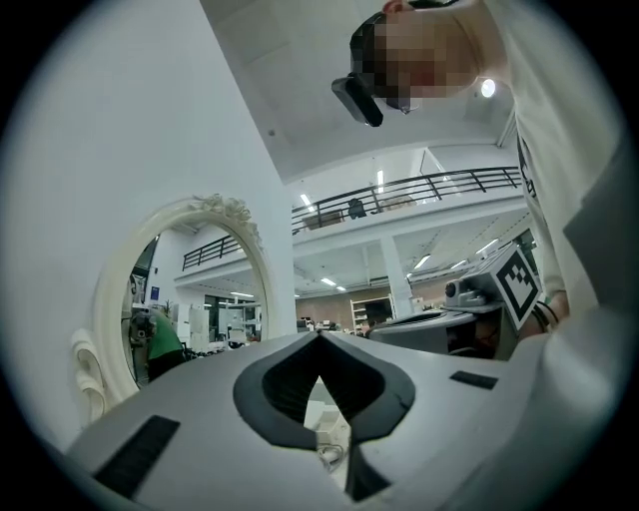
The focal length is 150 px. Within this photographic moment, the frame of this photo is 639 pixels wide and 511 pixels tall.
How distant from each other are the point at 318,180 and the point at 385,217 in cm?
281.3

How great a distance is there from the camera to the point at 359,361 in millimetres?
61

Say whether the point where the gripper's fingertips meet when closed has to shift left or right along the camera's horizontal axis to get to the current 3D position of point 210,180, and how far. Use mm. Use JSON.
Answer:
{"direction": "left", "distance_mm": 345}

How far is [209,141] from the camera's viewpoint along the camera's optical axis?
1.276 feet

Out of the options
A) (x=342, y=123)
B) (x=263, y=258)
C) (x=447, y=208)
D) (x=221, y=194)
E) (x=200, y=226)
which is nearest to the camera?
(x=221, y=194)

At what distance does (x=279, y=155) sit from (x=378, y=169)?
301.1 cm

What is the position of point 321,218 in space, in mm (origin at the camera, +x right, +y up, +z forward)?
(65, 832, 3344)

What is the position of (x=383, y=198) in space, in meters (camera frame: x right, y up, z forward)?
(1.450, 1.274, 3.110)

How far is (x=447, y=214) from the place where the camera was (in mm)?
2299

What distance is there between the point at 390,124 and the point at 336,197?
2.434m

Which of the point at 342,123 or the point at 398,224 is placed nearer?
the point at 398,224

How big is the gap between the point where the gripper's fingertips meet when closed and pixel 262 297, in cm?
52.6

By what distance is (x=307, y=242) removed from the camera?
304.8 centimetres

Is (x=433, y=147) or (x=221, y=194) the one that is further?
(x=433, y=147)

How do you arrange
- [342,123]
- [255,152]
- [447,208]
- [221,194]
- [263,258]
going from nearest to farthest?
[221,194] < [263,258] < [255,152] < [447,208] < [342,123]

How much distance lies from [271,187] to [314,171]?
3877 mm

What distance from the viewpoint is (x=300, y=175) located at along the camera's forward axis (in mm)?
4204

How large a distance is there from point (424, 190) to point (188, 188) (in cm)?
381.9

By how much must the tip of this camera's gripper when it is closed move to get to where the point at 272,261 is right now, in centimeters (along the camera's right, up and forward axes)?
(-20.7, 2.3, 51.1)

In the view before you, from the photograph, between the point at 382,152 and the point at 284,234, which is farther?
the point at 382,152

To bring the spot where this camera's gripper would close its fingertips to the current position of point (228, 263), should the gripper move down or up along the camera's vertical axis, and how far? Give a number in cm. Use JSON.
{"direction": "down", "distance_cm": 19.6}

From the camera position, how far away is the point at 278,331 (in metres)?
0.535

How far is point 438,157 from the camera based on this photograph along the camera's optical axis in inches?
119.12

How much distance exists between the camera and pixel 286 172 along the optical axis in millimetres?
4169

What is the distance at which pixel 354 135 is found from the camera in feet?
10.740

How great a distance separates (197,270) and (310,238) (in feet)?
13.562

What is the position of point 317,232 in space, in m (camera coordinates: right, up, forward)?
(-0.043, 0.462, 3.019)
